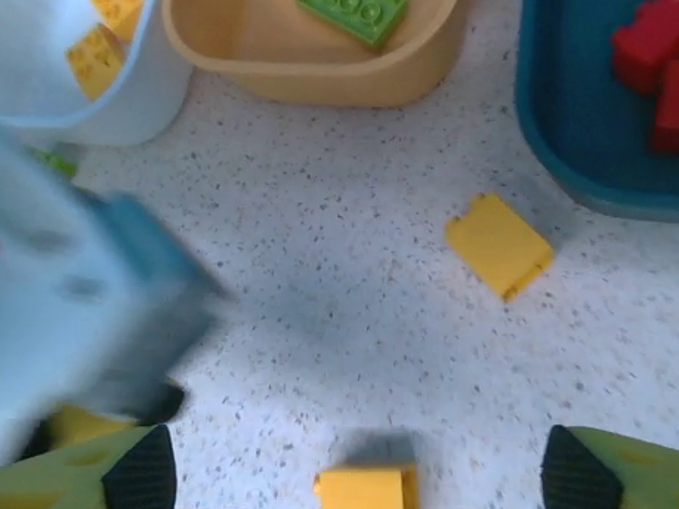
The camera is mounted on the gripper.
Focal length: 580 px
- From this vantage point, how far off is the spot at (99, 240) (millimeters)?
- About 129mm.
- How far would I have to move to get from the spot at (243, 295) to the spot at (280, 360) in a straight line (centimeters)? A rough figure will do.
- I'd say 4cm.
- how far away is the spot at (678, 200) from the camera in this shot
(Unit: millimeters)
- It's about 205mm away.
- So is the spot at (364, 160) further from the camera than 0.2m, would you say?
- Yes.
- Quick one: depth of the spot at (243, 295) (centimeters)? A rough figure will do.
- It's roughly 33cm from the lens.
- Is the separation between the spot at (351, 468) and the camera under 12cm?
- No.
